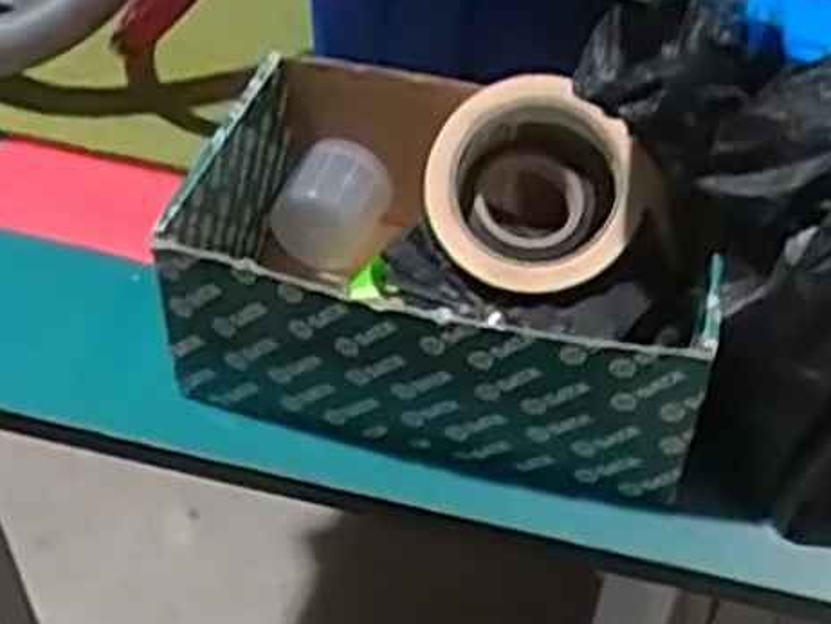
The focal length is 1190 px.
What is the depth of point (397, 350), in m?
0.534
